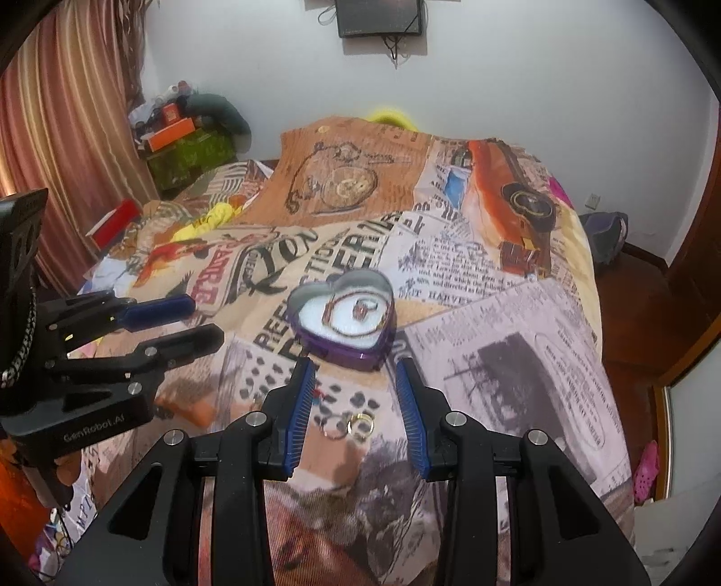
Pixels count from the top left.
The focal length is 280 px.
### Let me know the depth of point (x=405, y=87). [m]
1.051

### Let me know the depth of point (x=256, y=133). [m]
1.461

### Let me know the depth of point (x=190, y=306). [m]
0.180

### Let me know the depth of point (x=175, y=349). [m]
0.129

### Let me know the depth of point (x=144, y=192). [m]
1.360

